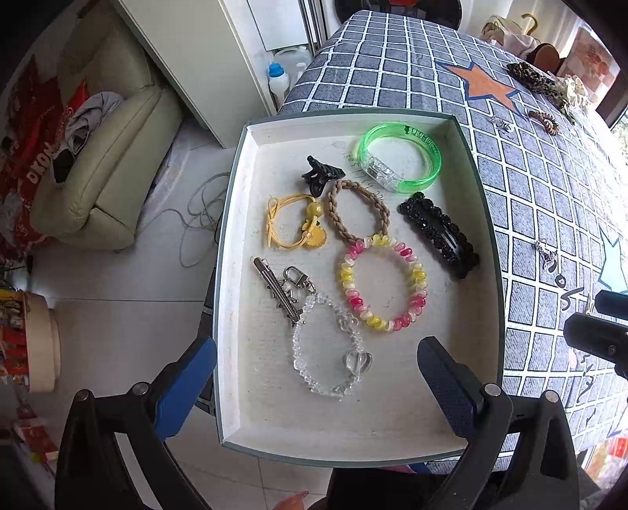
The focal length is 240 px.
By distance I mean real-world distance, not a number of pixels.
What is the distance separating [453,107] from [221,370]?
0.379 m

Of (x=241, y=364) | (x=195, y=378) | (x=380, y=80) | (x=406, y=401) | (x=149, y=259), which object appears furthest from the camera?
(x=149, y=259)

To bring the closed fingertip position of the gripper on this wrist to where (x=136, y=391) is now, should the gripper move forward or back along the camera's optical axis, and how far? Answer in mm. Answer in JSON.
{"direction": "back", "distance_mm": 73}

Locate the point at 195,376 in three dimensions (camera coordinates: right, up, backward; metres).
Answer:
(-0.048, -0.043, -0.081)

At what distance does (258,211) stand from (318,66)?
0.838 ft

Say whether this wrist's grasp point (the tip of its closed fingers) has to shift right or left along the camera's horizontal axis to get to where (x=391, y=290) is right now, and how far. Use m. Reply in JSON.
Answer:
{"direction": "right", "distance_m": 0.059}

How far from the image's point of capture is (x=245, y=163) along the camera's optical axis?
218mm

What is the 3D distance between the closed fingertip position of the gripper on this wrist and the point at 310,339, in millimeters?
58

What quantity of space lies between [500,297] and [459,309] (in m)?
0.039

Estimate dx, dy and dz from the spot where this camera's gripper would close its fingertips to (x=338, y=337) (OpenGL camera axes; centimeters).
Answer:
(1.7, -1.8, -5.1)

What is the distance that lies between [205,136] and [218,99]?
392mm

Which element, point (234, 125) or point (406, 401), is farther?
point (234, 125)

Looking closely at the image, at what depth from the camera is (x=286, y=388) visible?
0.180m

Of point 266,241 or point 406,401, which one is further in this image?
point 266,241

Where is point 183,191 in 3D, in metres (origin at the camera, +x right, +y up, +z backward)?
(-0.613, 0.354, -0.954)

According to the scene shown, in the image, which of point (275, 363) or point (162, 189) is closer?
point (275, 363)

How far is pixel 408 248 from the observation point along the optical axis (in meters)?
0.178

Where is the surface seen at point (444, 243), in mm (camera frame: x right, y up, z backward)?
(103, 20, -177)

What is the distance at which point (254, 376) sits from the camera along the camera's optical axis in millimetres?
186

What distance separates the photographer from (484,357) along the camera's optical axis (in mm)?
152

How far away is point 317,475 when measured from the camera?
0.627m

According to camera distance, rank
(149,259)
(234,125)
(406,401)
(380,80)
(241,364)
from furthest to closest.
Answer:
(149,259) → (234,125) → (380,80) → (241,364) → (406,401)

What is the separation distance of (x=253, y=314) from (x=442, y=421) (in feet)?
0.614

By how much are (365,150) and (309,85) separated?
0.158 m

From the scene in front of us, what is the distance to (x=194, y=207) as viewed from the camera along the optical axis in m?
0.922

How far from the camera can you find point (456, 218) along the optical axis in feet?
0.619

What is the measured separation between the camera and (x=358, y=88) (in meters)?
0.248
